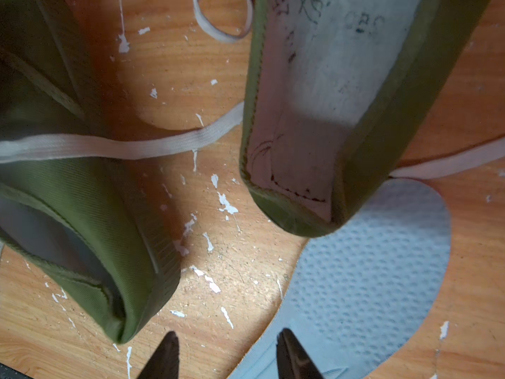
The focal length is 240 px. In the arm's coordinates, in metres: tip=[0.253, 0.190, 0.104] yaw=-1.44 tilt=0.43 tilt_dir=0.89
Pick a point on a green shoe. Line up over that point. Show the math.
Green shoe: pixel (352, 64)
Going straight down, the gripper lands at: (268, 259)
Gap right in the picture ≈ 0.046 m
Gap up in the picture ≈ 0.119 m
Picture right, in the arm's axes = (cos(yaw), sin(yaw)) = (cos(-1.44), sin(-1.44)) = (0.130, -0.991)
Picture up, in the arm's axes = (-sin(yaw), cos(yaw)) = (0.991, 0.130)
Move = gap right × picture right + gap up × picture up = 0.046 × (0.130, -0.991) + 0.119 × (0.991, 0.130) = (0.124, -0.030) m
Target = tip + move = (0.253, 0.190) + (0.124, -0.030) = (0.377, 0.160) m
Distance to move = √(0.124² + (-0.030)²) = 0.128 m
Already lined up (within 0.02 m)? 0.128 ≥ 0.02, so no
